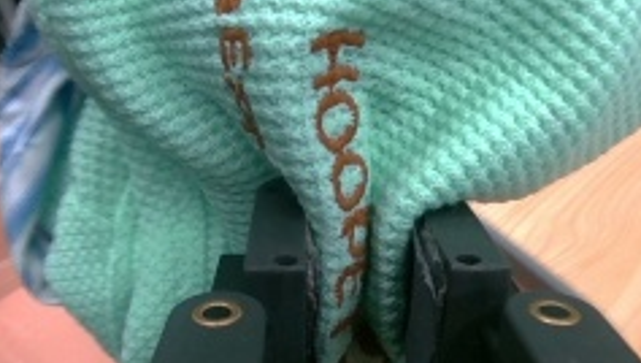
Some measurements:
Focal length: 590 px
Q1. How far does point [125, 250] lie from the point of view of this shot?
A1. About 11.4 cm

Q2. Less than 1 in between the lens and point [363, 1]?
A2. No

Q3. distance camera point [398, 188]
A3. About 8.7 cm

